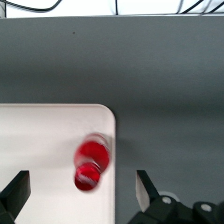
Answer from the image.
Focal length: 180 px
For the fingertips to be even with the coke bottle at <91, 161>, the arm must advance 1.9 in.
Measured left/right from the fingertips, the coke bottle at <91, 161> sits 0.3 in right.
